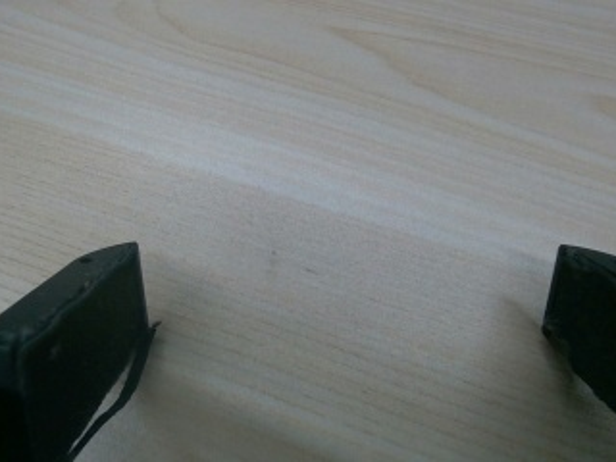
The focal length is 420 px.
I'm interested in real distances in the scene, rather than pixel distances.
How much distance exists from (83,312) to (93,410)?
1.7cm

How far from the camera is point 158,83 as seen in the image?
0.428 ft

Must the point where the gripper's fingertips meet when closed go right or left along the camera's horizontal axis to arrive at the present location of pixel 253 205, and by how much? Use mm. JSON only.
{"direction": "left", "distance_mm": 23}

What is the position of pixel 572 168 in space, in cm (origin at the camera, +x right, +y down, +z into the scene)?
(7.4, -1.8, 11.7)

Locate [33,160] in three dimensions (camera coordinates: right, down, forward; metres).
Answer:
(-0.078, -0.020, 0.117)

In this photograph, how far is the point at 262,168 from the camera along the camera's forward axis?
0.380ft

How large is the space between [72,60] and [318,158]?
0.293 feet

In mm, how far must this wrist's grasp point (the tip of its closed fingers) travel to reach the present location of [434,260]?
24

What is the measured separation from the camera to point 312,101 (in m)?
0.127

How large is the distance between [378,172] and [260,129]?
36 mm

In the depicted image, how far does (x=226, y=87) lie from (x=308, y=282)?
2.70 inches

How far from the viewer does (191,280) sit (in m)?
0.101

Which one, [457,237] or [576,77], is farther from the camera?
[576,77]

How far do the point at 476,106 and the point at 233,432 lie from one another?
0.365 ft

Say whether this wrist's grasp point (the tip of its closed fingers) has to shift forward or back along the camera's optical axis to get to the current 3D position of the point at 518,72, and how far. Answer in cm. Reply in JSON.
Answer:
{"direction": "forward", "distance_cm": 2.1}

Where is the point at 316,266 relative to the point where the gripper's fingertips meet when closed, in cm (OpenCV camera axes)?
(-0.6, 0.0, -1.0)

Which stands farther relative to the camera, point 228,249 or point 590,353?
point 228,249

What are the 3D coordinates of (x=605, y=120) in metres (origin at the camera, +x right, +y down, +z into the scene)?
(0.089, -0.033, 0.125)

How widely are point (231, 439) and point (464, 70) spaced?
0.410 feet

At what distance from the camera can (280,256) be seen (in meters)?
0.104

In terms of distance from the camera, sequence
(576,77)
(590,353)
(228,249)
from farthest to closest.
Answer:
(576,77) > (228,249) > (590,353)

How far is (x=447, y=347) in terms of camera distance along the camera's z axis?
0.308 feet

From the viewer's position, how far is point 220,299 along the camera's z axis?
0.324 ft

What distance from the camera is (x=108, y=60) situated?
0.443ft

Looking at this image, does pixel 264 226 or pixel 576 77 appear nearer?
pixel 264 226

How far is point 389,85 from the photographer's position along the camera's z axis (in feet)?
0.427

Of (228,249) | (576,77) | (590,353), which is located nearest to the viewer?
(590,353)
